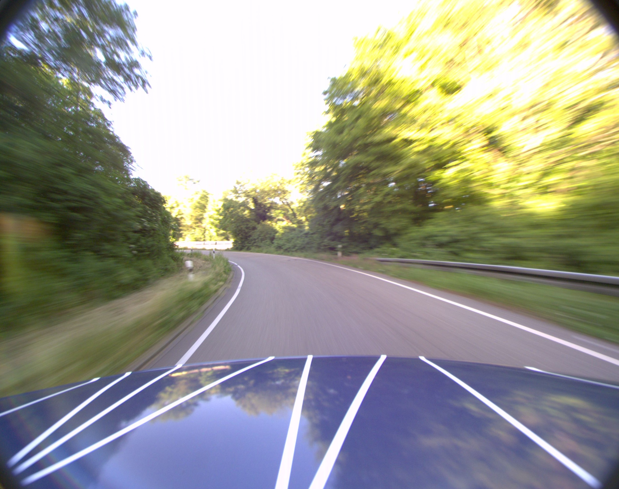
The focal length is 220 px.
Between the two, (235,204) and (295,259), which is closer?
(295,259)

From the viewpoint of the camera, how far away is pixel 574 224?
648 centimetres

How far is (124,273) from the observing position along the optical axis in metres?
8.83

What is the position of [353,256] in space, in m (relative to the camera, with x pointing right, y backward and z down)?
(2.84, -14.51, 0.64)

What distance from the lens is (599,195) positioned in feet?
21.3

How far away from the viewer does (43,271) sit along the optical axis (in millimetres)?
5924

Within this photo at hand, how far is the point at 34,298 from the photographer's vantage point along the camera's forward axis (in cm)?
505

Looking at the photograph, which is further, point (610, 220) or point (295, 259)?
point (295, 259)

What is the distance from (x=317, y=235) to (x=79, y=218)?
54.2ft

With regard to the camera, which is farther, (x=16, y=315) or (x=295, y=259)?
(x=295, y=259)

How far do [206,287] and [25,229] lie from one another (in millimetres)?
4738

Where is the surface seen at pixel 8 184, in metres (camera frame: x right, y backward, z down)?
(-7.66, -5.50, -1.57)

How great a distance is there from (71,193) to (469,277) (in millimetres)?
11836

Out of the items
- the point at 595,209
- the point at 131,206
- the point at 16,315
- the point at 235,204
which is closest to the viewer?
the point at 16,315

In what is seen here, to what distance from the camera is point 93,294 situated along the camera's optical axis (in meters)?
6.65

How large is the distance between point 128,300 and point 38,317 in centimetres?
258

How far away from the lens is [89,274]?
6568 mm

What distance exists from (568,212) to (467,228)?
2.80m

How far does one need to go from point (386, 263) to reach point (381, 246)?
3910mm

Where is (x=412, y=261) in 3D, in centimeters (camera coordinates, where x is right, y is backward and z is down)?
(450, -960, 65)

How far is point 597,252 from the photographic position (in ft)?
18.1

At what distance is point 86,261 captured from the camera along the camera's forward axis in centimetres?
710

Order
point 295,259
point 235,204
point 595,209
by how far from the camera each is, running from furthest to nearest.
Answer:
point 235,204 > point 295,259 > point 595,209
